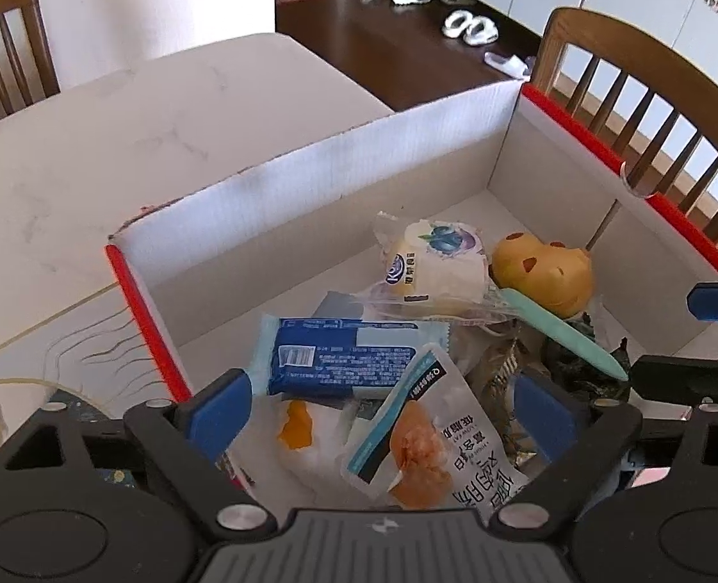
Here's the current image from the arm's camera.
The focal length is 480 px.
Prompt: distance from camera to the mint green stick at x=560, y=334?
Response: Looks like 25.6 cm.

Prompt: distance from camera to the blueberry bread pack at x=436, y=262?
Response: Looks like 24.2 cm.

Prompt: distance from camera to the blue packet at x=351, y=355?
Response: Looks like 23.3 cm.

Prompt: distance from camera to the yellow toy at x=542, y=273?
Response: Looks like 26.9 cm.

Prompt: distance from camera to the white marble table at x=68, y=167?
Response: Looks like 36.7 cm.

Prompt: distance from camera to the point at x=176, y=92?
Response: Looks like 43.2 cm.

